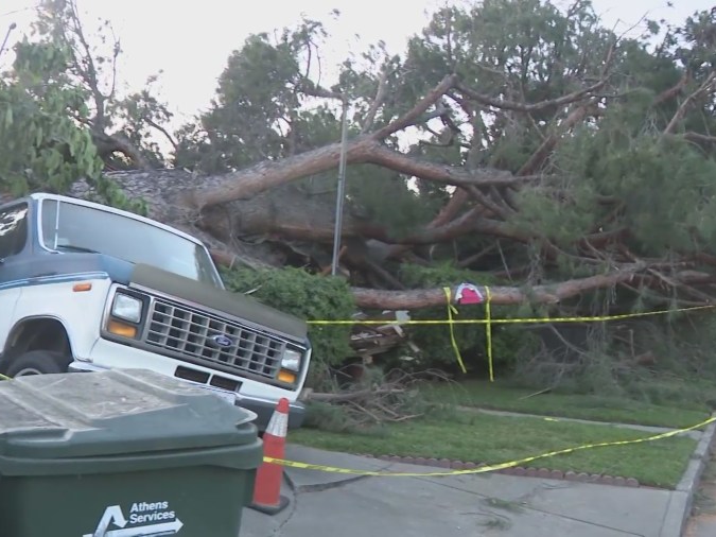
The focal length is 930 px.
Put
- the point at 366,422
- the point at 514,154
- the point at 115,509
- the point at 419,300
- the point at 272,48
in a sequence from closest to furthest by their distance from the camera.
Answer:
the point at 115,509 < the point at 366,422 < the point at 419,300 < the point at 514,154 < the point at 272,48

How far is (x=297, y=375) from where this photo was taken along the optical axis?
7446mm

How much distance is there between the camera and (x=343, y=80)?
19.5 m

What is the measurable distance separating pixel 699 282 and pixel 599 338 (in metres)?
2.89

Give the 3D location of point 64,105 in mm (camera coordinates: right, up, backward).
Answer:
(-3045, 1687, -9655)

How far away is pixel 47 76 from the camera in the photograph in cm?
981

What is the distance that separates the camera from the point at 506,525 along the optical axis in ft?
22.0

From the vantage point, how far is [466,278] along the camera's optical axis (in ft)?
49.1

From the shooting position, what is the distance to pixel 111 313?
6.27 meters

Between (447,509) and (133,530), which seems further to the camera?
(447,509)

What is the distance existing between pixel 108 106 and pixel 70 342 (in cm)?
1227

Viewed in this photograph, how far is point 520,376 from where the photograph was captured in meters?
15.0

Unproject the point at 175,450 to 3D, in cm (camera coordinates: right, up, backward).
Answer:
(-64, -64, -329)

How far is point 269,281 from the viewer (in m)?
10.3

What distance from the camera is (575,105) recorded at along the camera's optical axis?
16042mm

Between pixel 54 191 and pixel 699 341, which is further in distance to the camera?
pixel 699 341

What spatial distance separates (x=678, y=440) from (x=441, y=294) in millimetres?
3969

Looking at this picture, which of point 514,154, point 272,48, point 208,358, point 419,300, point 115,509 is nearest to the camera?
point 115,509

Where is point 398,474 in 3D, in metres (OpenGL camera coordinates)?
(0.34, -1.74, -7.82)

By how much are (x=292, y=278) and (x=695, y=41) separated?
8844 mm

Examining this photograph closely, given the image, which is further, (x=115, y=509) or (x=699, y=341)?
(x=699, y=341)

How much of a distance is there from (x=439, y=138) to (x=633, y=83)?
11.8 feet

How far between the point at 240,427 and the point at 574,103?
1348 cm
